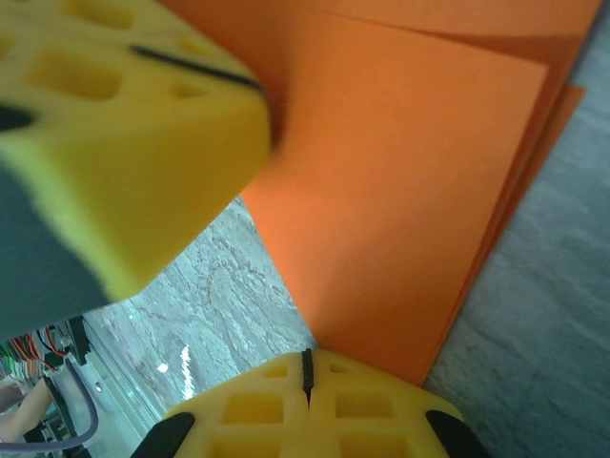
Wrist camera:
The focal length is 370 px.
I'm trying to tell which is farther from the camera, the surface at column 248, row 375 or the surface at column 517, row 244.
the surface at column 248, row 375
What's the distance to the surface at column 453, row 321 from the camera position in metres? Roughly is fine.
0.06 meters
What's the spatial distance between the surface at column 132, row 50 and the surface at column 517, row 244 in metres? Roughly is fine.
0.06 meters
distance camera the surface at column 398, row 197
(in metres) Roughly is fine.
0.06 meters
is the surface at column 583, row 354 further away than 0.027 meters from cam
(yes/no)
yes
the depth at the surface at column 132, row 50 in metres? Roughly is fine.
0.06 meters
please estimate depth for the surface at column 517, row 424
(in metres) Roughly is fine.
0.06 meters
